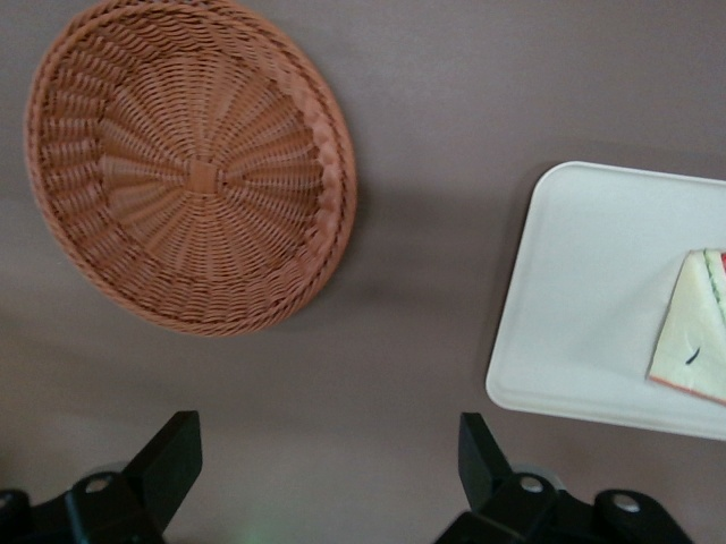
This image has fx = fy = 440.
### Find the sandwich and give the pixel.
x=692, y=333

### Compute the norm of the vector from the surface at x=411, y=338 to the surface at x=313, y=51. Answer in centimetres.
Approximately 29.3 centimeters

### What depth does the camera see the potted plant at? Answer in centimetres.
I don't see the potted plant anywhere in the frame.

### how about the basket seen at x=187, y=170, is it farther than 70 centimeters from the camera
No

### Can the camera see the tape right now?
No

